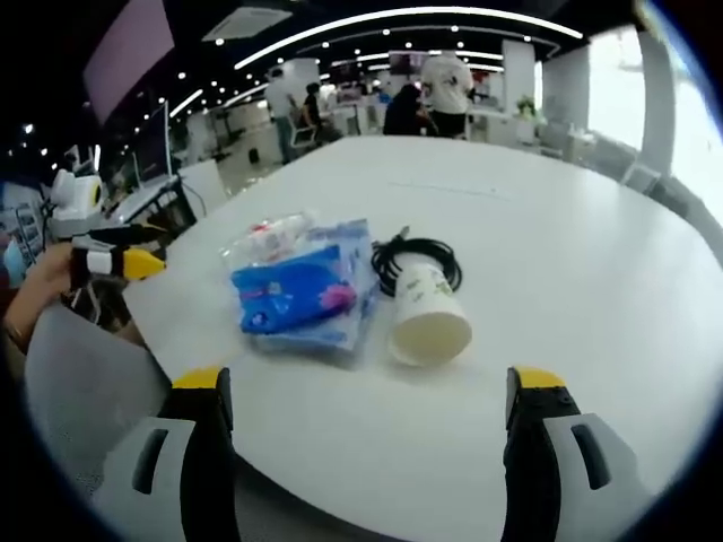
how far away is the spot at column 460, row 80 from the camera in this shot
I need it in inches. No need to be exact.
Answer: 70
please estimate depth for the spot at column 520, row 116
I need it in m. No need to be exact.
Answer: 2.08
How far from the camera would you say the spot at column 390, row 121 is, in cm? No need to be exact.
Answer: 217
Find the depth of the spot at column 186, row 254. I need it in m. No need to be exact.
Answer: 0.42
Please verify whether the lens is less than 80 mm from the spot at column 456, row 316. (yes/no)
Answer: No.
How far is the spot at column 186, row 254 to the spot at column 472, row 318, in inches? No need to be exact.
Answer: 21
